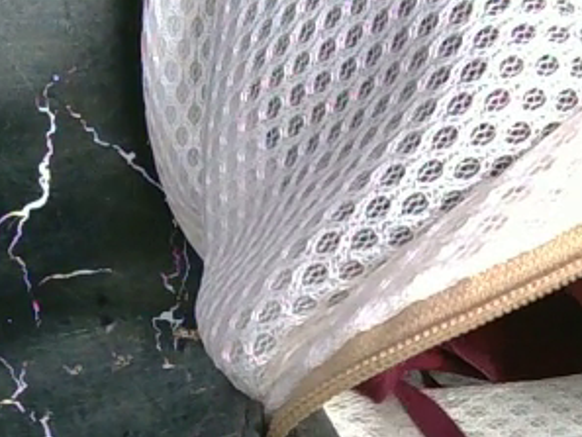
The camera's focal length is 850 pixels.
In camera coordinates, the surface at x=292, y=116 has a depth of 5.2 inches.
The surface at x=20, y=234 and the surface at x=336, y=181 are 3.8 inches apart.
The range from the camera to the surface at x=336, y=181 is 4.7 inches.
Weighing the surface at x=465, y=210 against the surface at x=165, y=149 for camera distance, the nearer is the surface at x=465, y=210.
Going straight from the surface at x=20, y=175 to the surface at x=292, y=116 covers 3.1 inches.
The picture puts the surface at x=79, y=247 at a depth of 7.7 inches.
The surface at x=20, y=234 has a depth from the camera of 7.4 inches.
